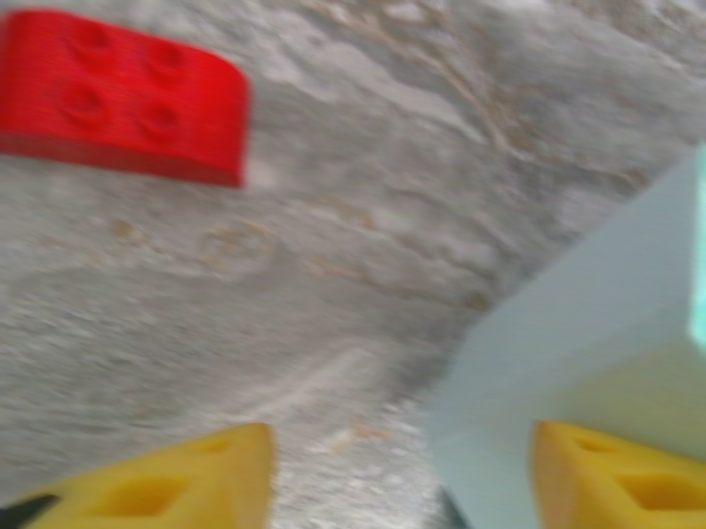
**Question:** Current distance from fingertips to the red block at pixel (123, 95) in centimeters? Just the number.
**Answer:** 10.7

